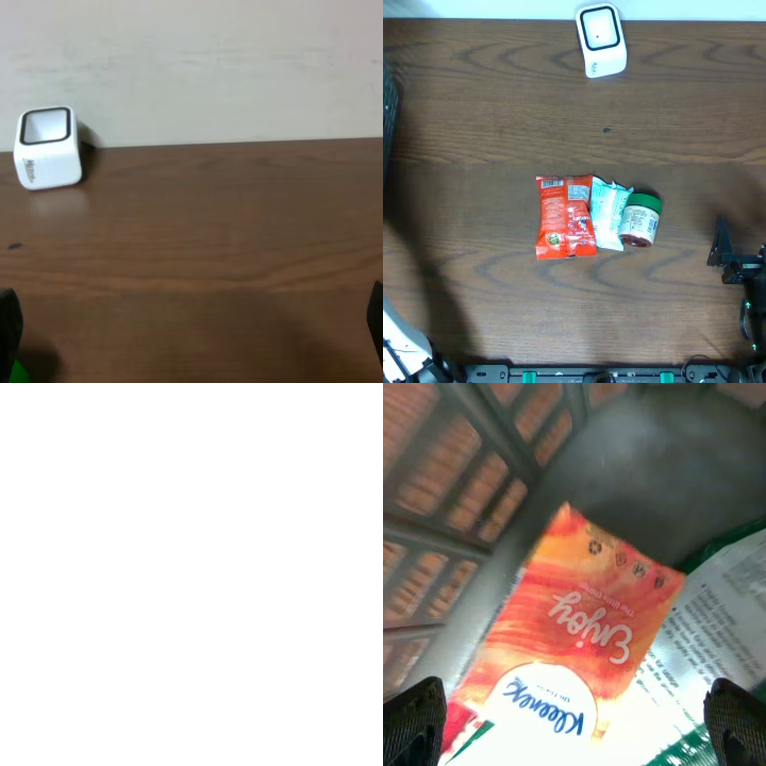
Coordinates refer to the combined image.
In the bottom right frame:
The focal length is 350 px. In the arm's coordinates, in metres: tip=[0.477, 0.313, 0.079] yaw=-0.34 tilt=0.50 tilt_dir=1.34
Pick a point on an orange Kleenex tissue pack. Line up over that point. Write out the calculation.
Orange Kleenex tissue pack: at (586, 638)
Where the gripper would land: (573, 677)
Gap right in the image ≈ 0.004 m
Gap up in the image ≈ 0.013 m
Image right, in the arm's axes = (cos(yaw), sin(yaw)) = (cos(-0.34), sin(-0.34)) = (0.943, -0.333)
Image up, in the arm's axes = (-sin(yaw), cos(yaw)) = (0.333, 0.943)
Move = gap right * image right + gap up * image up = 0.004 * (0.943, -0.333) + 0.013 * (0.333, 0.943) = (0.008, 0.011) m
Goal = tip + move = (0.477, 0.313) + (0.008, 0.011) = (0.485, 0.324) m
Length of the move = sqrt(0.008^2 + 0.011^2) = 0.014 m
Lined up before moving (within 0.02 m)? 0.014 < 0.02, so yes
